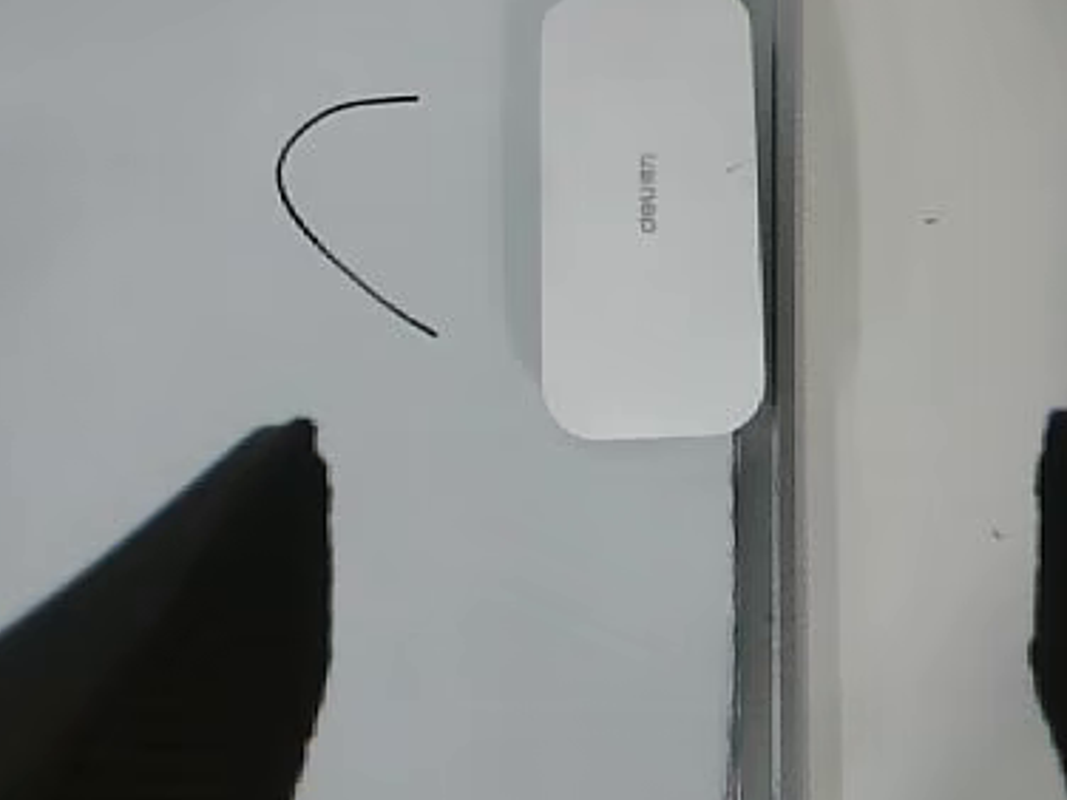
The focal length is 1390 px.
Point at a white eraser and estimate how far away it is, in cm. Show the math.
Pixel: (654, 242)
Edge pixels: (544, 213), (757, 211)
Apparent span = sqrt((757 - 544)**2 + (213 - 211)**2) = 213 px
Real span ~ 6.3 cm
Depth = focal length * real span / apparent span = 1390 * 6.3 / 213 = 41.1 cm
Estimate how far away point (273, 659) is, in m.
0.10
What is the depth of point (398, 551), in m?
0.40
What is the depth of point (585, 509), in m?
0.40
